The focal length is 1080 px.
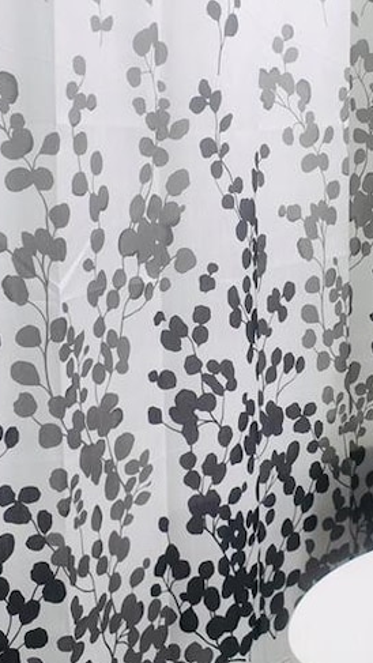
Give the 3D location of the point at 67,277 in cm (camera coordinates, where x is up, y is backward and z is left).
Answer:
(8, -160, 17)

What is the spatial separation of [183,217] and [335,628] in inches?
26.3

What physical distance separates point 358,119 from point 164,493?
80cm

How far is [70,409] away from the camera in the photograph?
164 cm

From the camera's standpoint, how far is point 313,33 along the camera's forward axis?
1.87 m

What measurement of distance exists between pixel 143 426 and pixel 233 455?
212 millimetres

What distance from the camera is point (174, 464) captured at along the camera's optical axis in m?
1.81

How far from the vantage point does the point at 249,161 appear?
1.81 meters

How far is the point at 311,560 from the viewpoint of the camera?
2093 millimetres

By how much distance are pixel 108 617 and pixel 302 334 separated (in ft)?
1.97

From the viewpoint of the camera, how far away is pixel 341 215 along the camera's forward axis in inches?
78.4

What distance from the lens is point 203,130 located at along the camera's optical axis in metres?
1.73

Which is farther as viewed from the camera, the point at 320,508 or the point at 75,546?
the point at 320,508

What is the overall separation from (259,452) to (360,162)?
587mm

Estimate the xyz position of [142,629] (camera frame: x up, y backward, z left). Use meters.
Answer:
(-0.49, -1.83, 0.07)

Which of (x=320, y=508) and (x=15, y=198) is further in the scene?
(x=320, y=508)

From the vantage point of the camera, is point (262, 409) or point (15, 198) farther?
point (262, 409)

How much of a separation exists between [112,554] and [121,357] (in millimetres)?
317

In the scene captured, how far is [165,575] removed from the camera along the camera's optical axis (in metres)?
1.84

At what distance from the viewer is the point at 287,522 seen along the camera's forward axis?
6.66ft

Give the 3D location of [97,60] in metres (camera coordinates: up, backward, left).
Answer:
(0.40, -1.58, 0.13)
